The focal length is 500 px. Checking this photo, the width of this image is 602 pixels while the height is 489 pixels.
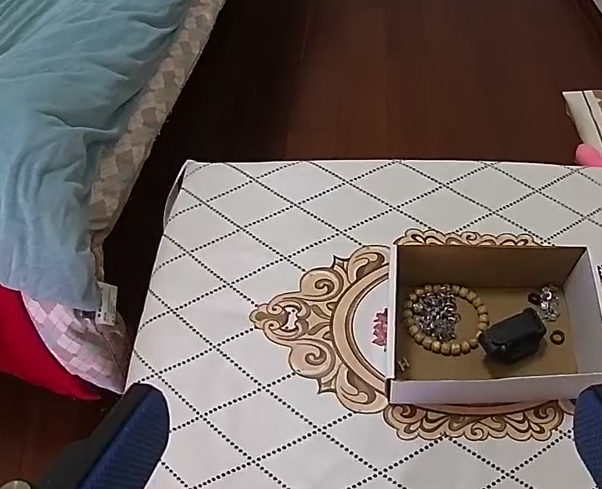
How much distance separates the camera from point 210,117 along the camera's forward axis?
4.301 feet

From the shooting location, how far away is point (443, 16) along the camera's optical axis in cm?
149.2

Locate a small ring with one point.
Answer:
(557, 339)

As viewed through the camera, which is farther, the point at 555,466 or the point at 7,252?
the point at 7,252

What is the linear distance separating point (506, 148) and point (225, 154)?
2.278ft

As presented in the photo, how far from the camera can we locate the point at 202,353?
0.460m

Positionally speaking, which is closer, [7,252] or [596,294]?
[596,294]

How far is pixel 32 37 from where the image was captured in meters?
0.578

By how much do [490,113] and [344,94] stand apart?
39.3 cm

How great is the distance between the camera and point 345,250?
1.655 ft

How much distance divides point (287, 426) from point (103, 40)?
53.8 cm

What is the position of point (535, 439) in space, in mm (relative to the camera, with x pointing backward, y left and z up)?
(-369, -195, -168)

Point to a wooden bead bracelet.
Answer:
(436, 335)

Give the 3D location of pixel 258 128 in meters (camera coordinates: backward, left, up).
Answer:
(-1.263, 0.112, 0.296)

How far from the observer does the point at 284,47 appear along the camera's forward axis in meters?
1.463

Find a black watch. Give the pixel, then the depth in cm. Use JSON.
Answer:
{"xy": [514, 339], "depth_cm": 37.1}

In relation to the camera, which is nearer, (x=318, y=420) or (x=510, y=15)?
(x=318, y=420)

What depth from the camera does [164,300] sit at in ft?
1.636

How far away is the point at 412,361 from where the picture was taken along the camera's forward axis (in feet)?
1.402

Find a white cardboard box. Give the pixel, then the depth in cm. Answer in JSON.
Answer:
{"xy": [500, 388], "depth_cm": 35.3}

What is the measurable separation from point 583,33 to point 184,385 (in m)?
1.644
